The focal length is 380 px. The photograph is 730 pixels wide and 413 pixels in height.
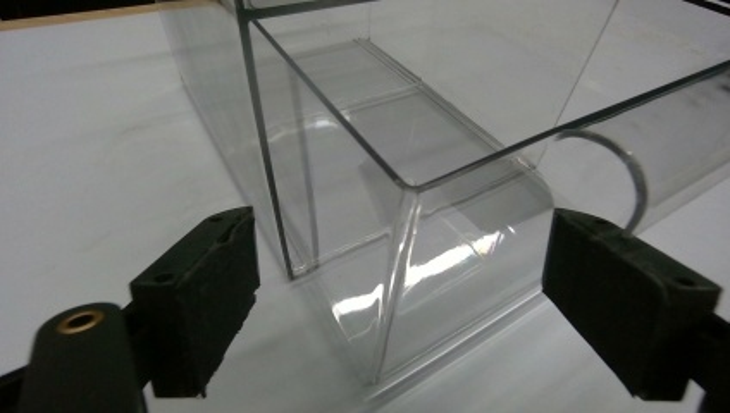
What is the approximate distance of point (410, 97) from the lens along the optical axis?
0.27 m

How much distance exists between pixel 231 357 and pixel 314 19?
0.867ft

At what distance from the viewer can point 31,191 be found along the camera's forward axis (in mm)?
190

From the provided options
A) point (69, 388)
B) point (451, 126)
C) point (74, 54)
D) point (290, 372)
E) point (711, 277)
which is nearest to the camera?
point (69, 388)

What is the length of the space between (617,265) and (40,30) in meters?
0.43

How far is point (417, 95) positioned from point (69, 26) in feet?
0.99

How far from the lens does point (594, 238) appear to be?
0.256 feet

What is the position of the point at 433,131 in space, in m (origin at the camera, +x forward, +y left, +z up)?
(0.243, -0.044, 0.049)

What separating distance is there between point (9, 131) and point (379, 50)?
25.7 centimetres

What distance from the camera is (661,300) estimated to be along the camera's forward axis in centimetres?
6.3

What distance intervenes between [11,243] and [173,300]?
16.5 cm

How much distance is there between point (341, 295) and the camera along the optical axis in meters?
0.16

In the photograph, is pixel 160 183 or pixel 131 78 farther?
pixel 131 78

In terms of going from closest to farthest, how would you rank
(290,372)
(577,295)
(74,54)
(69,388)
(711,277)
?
(69,388) → (577,295) → (290,372) → (711,277) → (74,54)

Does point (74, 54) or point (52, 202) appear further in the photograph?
point (74, 54)

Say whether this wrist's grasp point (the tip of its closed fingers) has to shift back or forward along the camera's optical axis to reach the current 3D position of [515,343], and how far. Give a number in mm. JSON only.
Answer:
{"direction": "forward", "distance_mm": 36}

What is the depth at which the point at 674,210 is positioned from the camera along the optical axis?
0.670 ft

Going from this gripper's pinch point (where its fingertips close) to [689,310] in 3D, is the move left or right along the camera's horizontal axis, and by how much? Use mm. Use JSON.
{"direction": "right", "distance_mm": 45}

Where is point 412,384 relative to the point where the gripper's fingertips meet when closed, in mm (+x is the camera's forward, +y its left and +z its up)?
(24, -8, -58)

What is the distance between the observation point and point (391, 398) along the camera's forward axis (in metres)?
0.13

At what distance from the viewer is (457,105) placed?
0.857 ft

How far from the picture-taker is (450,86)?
0.870ft

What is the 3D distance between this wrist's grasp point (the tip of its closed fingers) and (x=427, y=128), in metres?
0.15

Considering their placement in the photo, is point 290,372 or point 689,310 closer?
point 689,310

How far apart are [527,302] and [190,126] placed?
21.4cm

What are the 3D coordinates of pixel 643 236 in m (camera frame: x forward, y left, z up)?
(0.192, -0.144, -0.015)

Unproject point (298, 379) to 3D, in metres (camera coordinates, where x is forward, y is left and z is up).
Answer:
(0.136, 0.024, -0.063)
